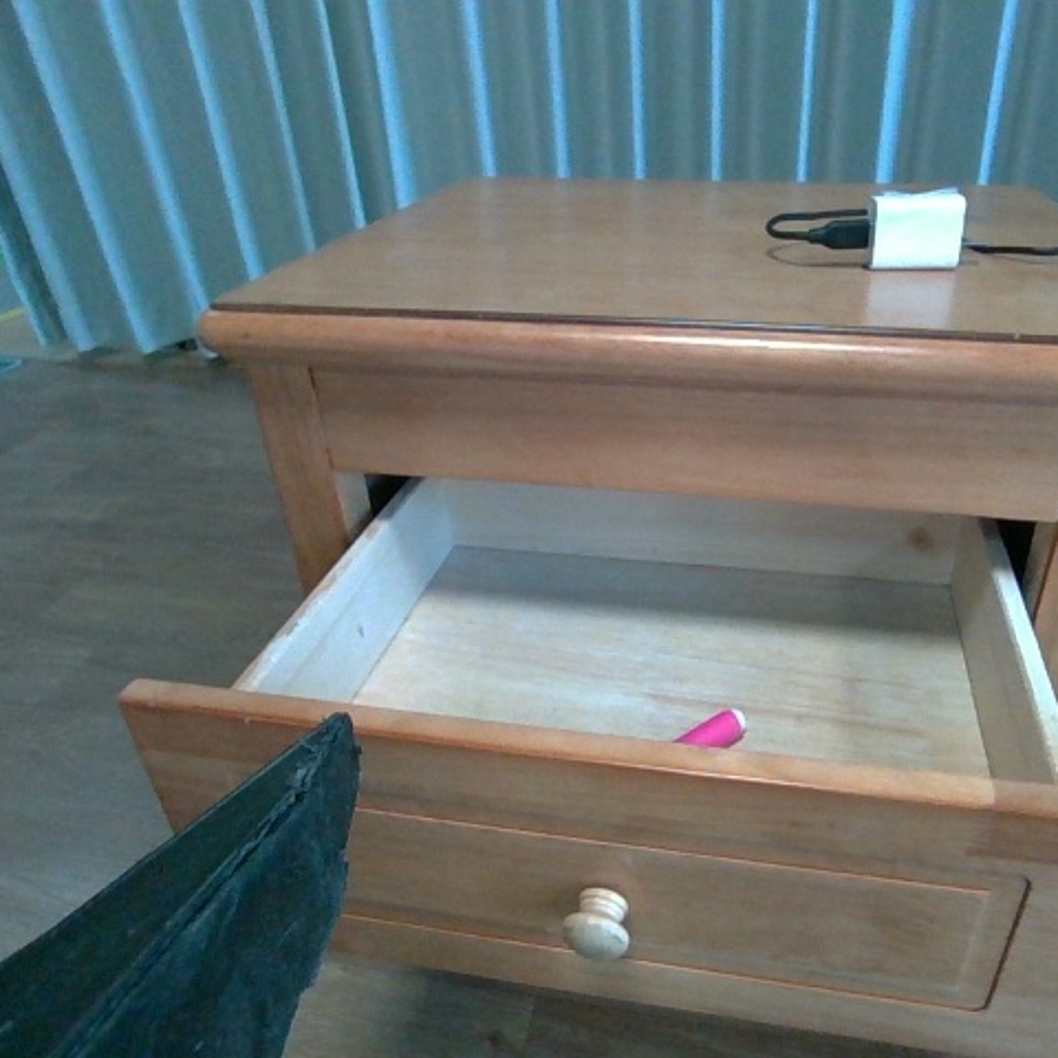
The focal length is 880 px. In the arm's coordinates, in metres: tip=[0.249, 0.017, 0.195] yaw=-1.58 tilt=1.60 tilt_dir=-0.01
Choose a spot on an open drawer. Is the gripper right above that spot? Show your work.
Open drawer: at (805, 889)
Going straight down, the gripper lands: below the image
Error right in the image ≈ 0.048 m
Error up in the image ≈ 0.135 m
Image right, in the arm's axes = (cos(yaw), sin(yaw)) = (cos(-1.58), sin(-1.58)) = (-0.009, -1.000)
Image up, in the arm's axes = (-sin(yaw), cos(yaw)) = (1.000, -0.009)
Move = error right · image right + error up · image up = 0.048 · (-0.009, -1.000) + 0.135 · (1.000, -0.009) = (0.135, -0.049) m
Goal = tip + move = (0.249, 0.017) + (0.135, -0.049) = (0.384, -0.032) m
Distance to move = √(0.135² + (-0.049)²) = 0.144 m
Lined up (within 0.02 m)? 0.144 ≥ 0.02, so no
